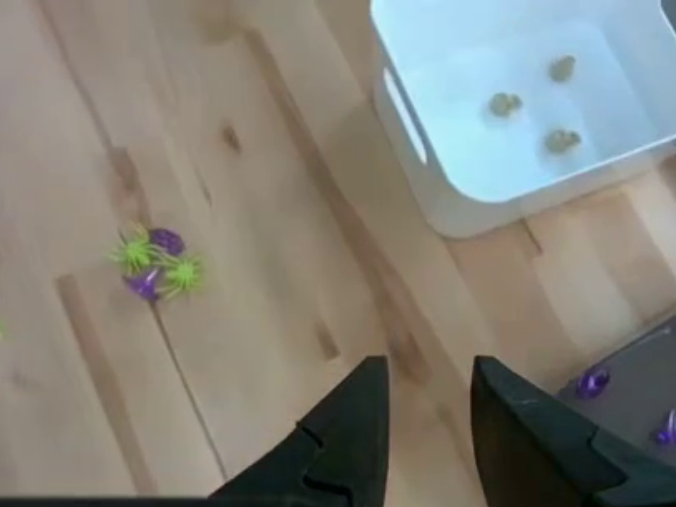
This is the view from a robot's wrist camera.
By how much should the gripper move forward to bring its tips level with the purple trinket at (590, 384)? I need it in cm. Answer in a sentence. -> Ignoring sideways offset, the purple trinket at (590, 384) is ahead of the fingertips along the gripper's axis by 18.9cm.
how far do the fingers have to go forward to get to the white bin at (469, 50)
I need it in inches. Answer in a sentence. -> Looking down the gripper's axis, the fingertips are behind the white bin at (469, 50) by 12.1in.
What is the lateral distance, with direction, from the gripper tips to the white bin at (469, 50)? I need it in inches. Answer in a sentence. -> Laterally, the white bin at (469, 50) lies away from the gripper tips by 1.6in right.
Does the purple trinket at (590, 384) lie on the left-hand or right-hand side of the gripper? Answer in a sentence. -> From the hand's current position, the purple trinket at (590, 384) is to the right.
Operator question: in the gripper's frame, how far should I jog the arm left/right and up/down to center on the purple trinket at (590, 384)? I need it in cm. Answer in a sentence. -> Aligning the claw with the purple trinket at (590, 384) in the end effector's frame takes 10.9cm right and 10.8cm down.
